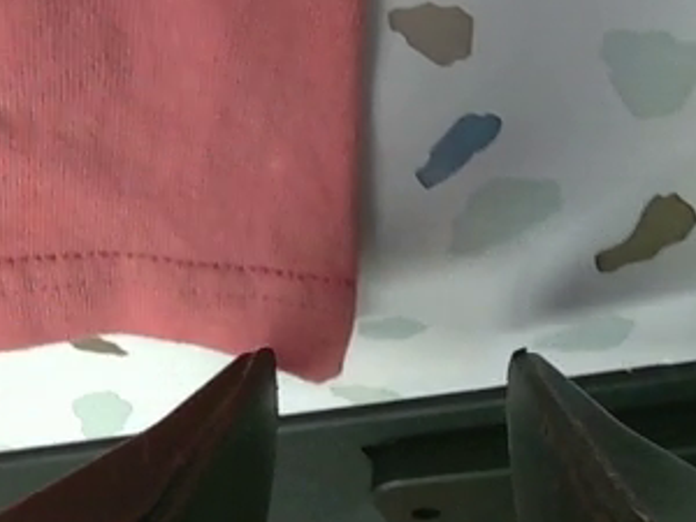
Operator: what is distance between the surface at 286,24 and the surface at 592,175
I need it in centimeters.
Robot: 4.7 cm
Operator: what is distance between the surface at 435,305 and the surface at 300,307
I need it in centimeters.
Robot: 2.2 cm
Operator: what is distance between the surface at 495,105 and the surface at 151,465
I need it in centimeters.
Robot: 6.2 cm
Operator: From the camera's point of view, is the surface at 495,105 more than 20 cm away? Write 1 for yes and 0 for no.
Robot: 0
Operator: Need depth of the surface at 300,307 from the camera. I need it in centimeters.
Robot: 15.2 cm
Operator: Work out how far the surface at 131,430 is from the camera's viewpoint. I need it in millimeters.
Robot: 196 mm
